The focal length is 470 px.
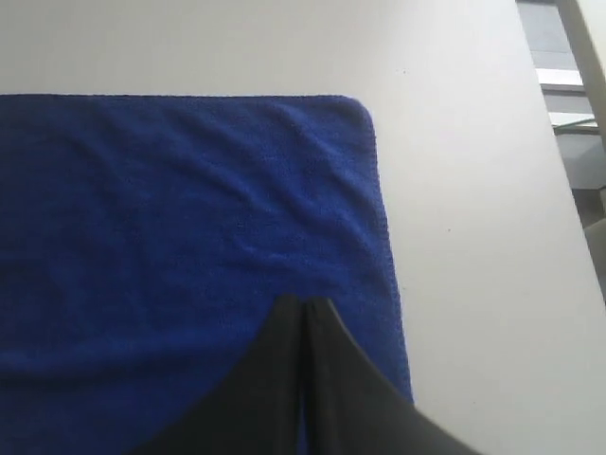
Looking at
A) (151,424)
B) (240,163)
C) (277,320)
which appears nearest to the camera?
(277,320)

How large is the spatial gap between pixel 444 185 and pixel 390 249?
0.07m

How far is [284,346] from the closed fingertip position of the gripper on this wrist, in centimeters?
3.1

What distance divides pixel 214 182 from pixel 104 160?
7.2cm

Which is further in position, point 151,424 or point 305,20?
point 305,20

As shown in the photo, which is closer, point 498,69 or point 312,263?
point 312,263

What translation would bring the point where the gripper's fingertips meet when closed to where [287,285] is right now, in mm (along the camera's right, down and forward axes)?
(-8, 16, 164)

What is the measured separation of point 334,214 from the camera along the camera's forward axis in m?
0.31

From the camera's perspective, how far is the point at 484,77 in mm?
379

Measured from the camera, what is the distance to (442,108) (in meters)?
0.36

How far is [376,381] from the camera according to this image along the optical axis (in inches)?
3.12

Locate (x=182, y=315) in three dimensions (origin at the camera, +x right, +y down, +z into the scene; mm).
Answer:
(-69, 62, 271)

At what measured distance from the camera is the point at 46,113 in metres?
0.32

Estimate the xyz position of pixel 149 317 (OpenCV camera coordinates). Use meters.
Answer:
(-0.088, 0.063, 0.269)

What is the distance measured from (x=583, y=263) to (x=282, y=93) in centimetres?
24.1

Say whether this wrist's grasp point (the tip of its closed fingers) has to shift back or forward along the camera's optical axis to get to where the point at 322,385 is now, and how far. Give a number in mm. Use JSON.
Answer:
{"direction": "back", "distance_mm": 42}

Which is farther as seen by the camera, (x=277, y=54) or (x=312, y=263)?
(x=277, y=54)

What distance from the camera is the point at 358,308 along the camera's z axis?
28.3 cm

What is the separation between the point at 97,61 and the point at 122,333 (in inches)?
7.78

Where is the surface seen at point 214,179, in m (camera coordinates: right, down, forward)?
(-0.058, -0.019, 0.308)

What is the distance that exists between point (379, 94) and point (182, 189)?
0.544ft

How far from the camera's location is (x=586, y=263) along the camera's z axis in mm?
321

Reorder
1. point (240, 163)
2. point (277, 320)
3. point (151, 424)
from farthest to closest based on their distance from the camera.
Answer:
point (240, 163)
point (151, 424)
point (277, 320)

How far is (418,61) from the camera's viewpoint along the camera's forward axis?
37.8 cm

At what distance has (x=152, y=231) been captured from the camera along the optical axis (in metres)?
0.29

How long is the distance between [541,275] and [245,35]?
0.28 meters

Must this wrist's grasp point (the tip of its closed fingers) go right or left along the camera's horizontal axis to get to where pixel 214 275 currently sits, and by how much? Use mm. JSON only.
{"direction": "left", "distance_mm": 52}
